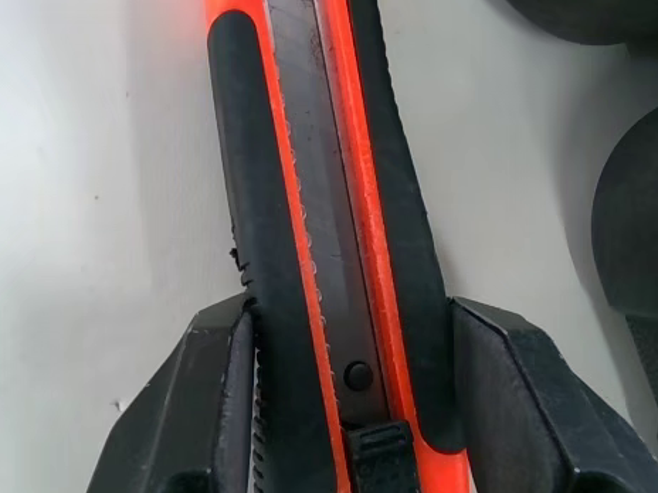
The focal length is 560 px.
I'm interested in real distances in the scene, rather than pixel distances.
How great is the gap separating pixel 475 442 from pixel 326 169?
5.3cm

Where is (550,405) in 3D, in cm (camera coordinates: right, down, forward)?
(2.7, 1.9, 6.7)

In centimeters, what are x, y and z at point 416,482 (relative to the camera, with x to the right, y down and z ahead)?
(1.4, 3.9, 9.1)

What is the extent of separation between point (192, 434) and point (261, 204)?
44mm

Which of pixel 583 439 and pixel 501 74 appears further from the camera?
pixel 501 74

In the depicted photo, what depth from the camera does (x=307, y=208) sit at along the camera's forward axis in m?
0.100

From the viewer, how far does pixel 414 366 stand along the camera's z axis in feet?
0.312

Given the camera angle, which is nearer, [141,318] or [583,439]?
[583,439]

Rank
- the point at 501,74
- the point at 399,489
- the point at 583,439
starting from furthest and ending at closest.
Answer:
the point at 501,74
the point at 399,489
the point at 583,439

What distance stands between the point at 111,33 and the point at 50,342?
5.6cm

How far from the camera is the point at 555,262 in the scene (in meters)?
0.113

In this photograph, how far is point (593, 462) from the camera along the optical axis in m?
0.061

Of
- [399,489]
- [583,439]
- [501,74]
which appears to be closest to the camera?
[583,439]

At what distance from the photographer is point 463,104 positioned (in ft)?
0.360

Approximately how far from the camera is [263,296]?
9.3 cm

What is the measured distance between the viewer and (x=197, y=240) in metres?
0.098

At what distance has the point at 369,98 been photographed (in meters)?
0.103

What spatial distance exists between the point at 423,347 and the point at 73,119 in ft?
0.239

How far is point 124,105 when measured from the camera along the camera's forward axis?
0.099 m

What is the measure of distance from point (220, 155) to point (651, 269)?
0.251 ft

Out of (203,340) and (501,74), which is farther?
(501,74)

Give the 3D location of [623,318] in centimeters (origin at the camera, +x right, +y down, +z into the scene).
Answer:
(6.0, 1.5, 11.5)
